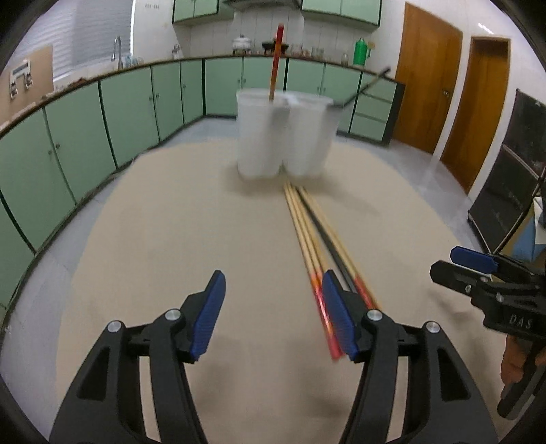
**Question:** Tell me whether point (151,162) is closer to the camera than point (354,129).
**Answer:** Yes.

**Question:** Need the farther of point (242,156) and point (342,110) from the camera.
**Answer:** point (242,156)

**Question:** Point (229,305) or point (159,124): which one is farther away from the camera?
**Answer:** point (159,124)

**Question:** How far is point (354,129) to point (242,156)? [inches] No need to be exact. Leave out the unit.
**Answer:** 80

**Question:** Checking: how far is point (229,305) from point (314,81)? [inches] No need to be exact. Leave out the unit.
**Answer:** 84

**Question:** i need the depth for point (314,81)
[inches] No need to be exact. Leave out the unit.
**Answer:** 66

